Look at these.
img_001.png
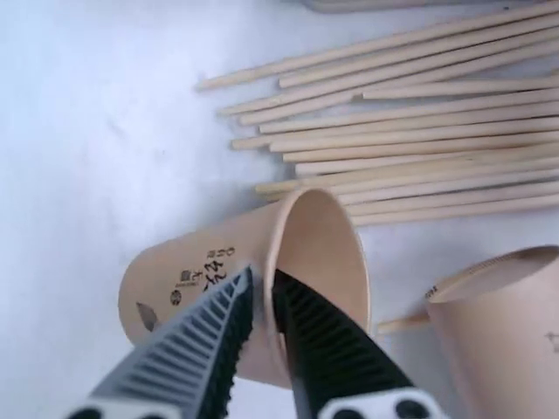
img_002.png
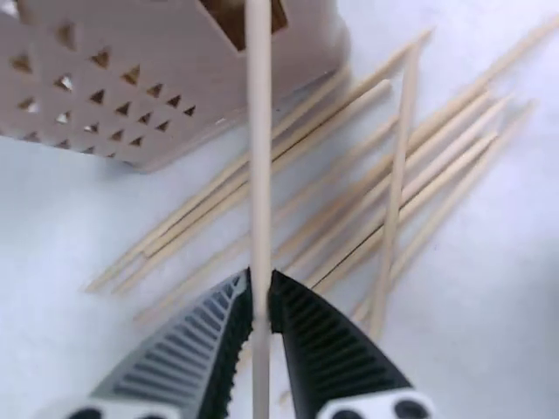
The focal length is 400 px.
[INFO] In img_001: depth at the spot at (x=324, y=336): 10.2 centimetres
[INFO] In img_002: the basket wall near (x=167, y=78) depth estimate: 14.3 centimetres
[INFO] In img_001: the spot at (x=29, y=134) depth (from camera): 19.4 centimetres
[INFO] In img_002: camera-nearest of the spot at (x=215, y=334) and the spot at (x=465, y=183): The spot at (x=215, y=334)
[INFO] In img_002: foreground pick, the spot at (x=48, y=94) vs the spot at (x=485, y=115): The spot at (x=48, y=94)
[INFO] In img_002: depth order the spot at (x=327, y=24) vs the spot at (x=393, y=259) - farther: The spot at (x=393, y=259)
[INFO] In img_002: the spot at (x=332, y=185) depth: 19.3 centimetres
